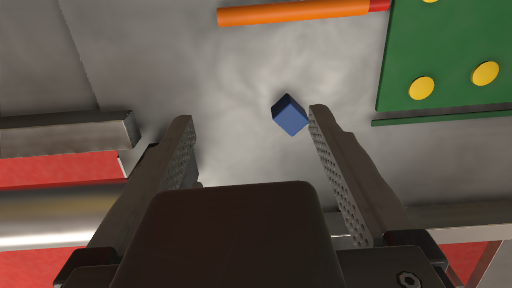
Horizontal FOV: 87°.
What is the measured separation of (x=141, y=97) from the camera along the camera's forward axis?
0.284m

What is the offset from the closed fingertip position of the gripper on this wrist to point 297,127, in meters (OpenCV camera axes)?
(0.045, -0.003, 0.103)

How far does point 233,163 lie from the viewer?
0.328 metres

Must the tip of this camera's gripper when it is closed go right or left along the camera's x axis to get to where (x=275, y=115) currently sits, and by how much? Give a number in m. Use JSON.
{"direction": "right", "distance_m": 0.022}

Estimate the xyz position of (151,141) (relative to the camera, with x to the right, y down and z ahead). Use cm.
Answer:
(-12.0, -0.3, 31.0)

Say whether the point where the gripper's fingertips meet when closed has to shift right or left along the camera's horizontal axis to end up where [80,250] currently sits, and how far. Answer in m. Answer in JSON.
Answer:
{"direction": "left", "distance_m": 0.047}

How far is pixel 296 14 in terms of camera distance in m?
0.232

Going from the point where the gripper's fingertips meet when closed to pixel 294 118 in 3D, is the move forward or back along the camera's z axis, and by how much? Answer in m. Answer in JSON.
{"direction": "forward", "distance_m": 0.098}

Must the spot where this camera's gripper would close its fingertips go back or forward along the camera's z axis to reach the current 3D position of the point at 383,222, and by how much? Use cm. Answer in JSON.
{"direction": "back", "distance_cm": 8.8}

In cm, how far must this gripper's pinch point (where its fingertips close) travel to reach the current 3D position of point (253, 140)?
14.5

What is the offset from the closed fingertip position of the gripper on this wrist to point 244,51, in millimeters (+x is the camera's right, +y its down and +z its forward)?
(-8, -76, 94)

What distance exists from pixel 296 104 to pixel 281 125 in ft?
0.089

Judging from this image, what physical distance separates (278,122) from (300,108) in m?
0.029

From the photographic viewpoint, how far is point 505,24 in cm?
24.7

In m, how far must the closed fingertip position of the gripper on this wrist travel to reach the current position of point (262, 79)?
0.121

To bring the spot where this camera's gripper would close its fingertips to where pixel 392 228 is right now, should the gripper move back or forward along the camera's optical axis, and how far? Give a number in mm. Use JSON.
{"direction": "back", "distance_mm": 90}

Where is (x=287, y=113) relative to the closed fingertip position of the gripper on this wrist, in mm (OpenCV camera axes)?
(34, -16, 95)

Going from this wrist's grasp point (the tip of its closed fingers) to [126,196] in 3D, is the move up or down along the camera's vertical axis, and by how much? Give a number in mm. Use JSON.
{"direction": "down", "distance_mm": 33}

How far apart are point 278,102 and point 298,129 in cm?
3.6

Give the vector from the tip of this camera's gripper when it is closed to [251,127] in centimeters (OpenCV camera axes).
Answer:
(-0.2, -0.5, 13.6)
